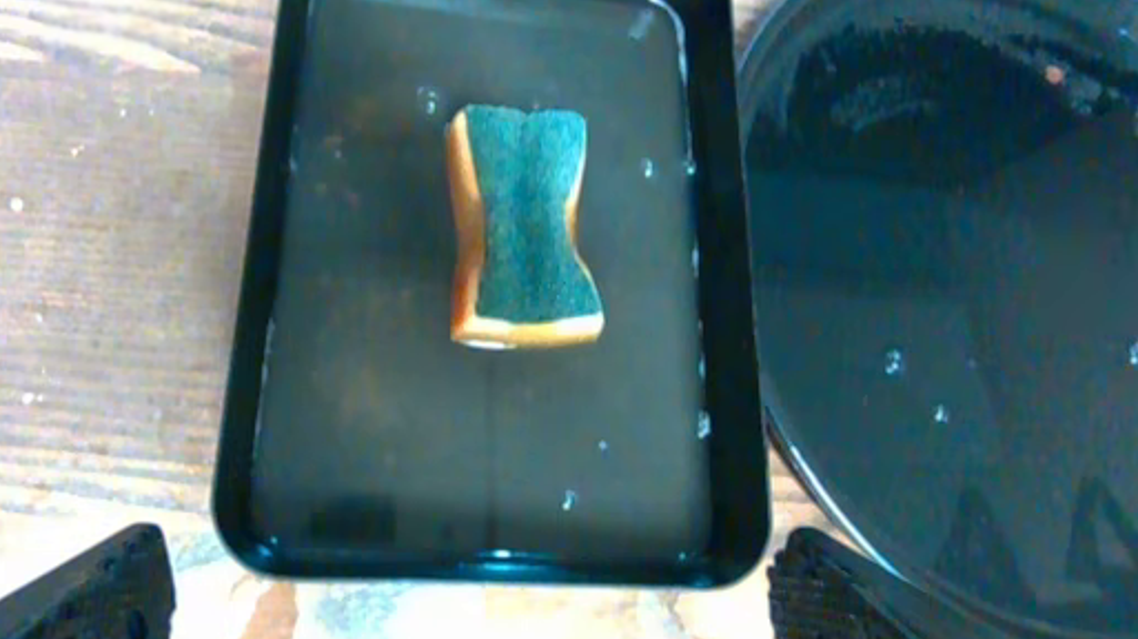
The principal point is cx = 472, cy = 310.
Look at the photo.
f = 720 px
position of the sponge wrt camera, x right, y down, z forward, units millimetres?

(19, -9, 267)

